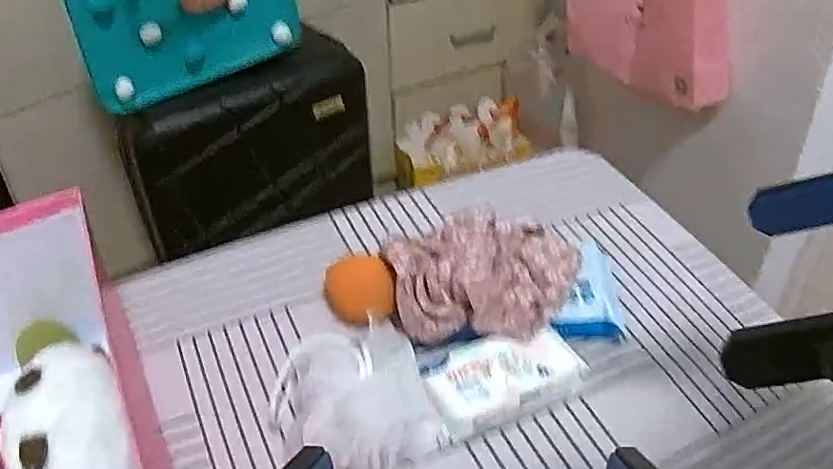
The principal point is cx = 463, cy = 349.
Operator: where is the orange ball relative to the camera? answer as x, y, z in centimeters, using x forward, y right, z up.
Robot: (40.1, -5.8, 0.3)
